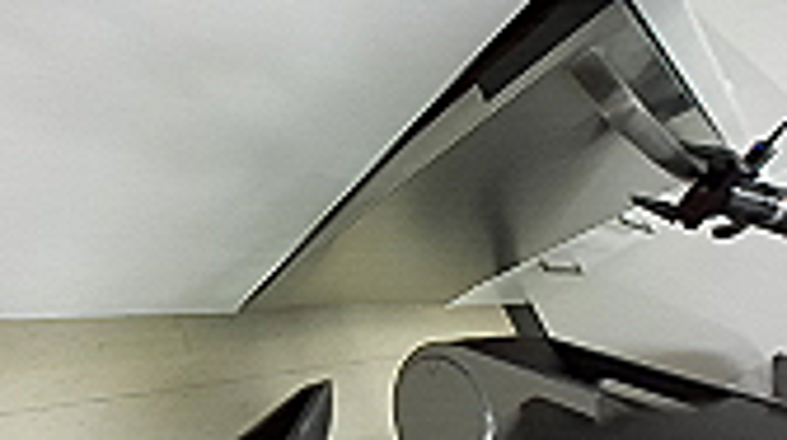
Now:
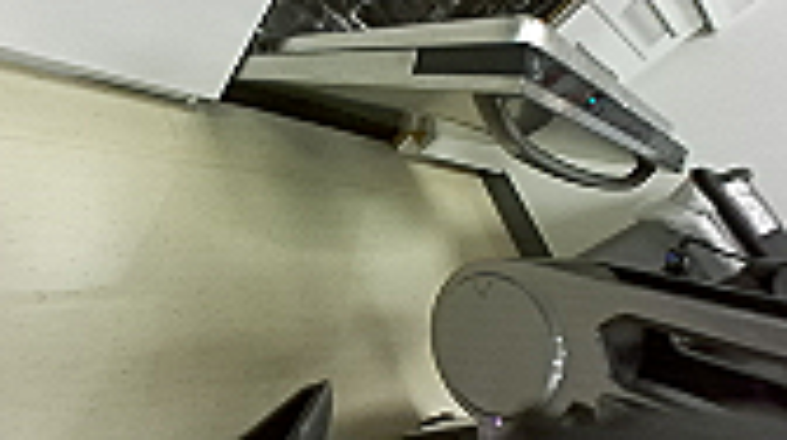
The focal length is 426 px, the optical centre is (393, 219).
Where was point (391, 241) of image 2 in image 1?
hidden
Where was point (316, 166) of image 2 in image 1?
hidden
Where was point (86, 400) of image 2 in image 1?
out of view
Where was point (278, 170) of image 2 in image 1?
hidden
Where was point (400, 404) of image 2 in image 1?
out of view
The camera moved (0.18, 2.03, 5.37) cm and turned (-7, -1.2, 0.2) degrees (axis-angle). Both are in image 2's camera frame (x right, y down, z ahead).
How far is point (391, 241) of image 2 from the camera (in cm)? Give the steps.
Same point in image 1: hidden, so can't triangulate
Estimated depth ≈ 115.1 cm
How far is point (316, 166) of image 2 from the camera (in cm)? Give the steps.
Same point in image 1: hidden, so can't triangulate
Estimated depth ≈ 120.6 cm
